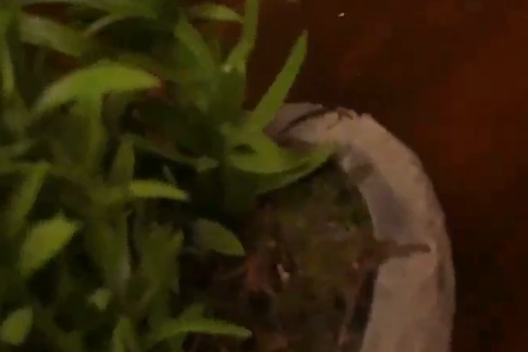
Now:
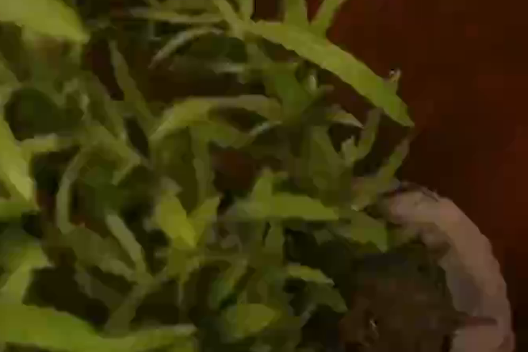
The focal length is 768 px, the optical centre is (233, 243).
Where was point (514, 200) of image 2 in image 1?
[468, 137]
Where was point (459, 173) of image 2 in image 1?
[402, 108]
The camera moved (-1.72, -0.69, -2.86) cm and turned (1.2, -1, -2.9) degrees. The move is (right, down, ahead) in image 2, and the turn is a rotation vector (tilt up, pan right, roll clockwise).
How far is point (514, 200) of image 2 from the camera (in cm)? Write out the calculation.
Match in image 1: (468, 137)
Lens distortion: small
Corrected for the turn = (468, 137) rotated by (-1.2, 1, 2.9) degrees = (487, 165)
Parallax in y = 165 - 200 = -35 px
Pixels from centre = 165 - 243 = -78 px
Depth = (focal length * move down - pixels from centre * move ahead) / parallax = (768 * (-0.69) - (-78) * (-2.86)) / (-35) = (-529.92 - 223.08) / (-35) = -753 / (-35) = 21.5 cm
